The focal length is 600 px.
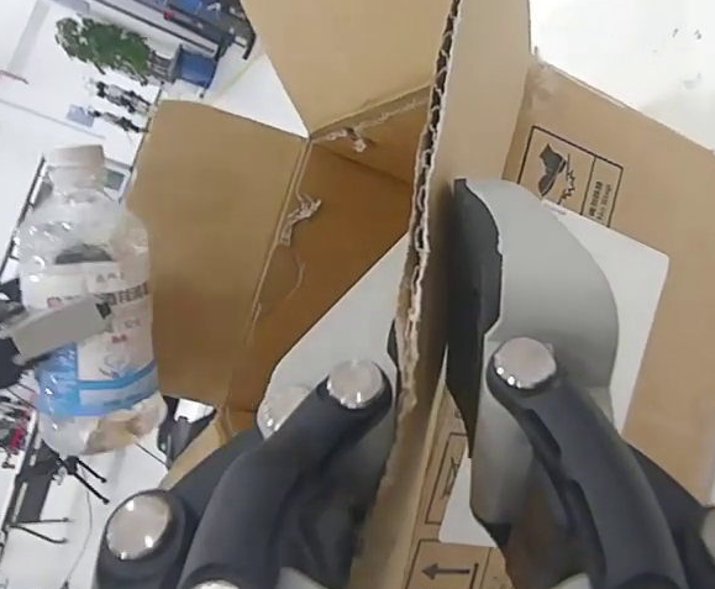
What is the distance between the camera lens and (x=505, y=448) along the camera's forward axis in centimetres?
8.5

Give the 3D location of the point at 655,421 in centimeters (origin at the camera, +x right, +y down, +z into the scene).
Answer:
(11.6, 5.1, 22.5)

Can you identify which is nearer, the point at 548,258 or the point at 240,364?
the point at 548,258

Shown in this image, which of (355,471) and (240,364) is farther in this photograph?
(240,364)

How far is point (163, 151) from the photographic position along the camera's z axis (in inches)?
17.04

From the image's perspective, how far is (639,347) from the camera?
215 mm

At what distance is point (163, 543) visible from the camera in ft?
0.24

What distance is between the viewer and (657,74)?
1.169ft

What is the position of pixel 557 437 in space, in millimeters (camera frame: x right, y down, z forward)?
(25, 19, 76)

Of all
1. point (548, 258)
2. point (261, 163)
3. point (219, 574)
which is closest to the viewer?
point (219, 574)

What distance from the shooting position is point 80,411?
0.38m

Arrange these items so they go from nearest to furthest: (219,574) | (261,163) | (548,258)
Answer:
(219,574), (548,258), (261,163)

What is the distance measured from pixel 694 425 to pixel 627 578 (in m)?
0.21

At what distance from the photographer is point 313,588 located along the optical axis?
0.07m

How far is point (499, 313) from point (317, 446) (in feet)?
0.11

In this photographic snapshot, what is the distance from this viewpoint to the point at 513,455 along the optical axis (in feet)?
0.28

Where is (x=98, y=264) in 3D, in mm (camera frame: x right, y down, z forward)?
(-147, -18, 357)

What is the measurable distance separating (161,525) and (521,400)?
0.05m

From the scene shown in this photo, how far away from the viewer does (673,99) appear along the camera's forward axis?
341mm

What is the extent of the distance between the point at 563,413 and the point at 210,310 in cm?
39.8

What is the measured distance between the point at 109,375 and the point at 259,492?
12.89 inches

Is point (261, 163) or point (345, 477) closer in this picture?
point (345, 477)

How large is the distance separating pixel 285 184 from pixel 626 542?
15.97 inches
